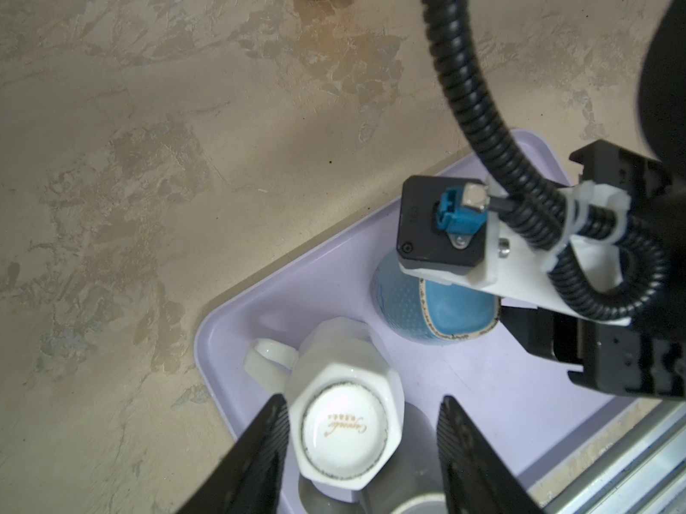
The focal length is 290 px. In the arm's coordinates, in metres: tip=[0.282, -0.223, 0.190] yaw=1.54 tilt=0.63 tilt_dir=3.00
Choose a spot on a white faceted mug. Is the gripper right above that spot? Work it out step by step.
White faceted mug: pixel (344, 427)
Spot straight below the gripper: (360, 370)
Offset right in the image ≈ -0.008 m
Offset up in the image ≈ -0.026 m
Image right, in the arm's axes = (cos(yaw), sin(yaw)) = (cos(1.54), sin(1.54)) = (0.031, 1.000)
Image up, in the arm's axes = (-sin(yaw), cos(yaw)) = (-1.000, 0.031)
Move = offset right · image right + offset up · image up = -0.008 · (0.031, 1.000) + (-0.026) · (-1.000, 0.031) = (0.026, -0.009) m
New position = tip + move = (0.282, -0.223) + (0.026, -0.009) = (0.308, -0.232) m
Length of the move = √(0.026² + (-0.009)²) = 0.028 m
Lined up (within 0.02 m)? 0.028 ≥ 0.02, so no
